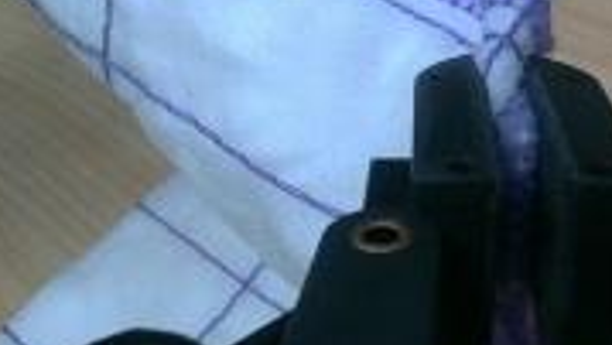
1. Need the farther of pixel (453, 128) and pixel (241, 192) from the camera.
pixel (241, 192)
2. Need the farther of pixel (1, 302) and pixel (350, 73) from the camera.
pixel (1, 302)
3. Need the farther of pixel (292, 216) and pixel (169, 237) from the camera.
pixel (169, 237)
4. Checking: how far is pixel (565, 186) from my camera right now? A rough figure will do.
roughly 7 cm
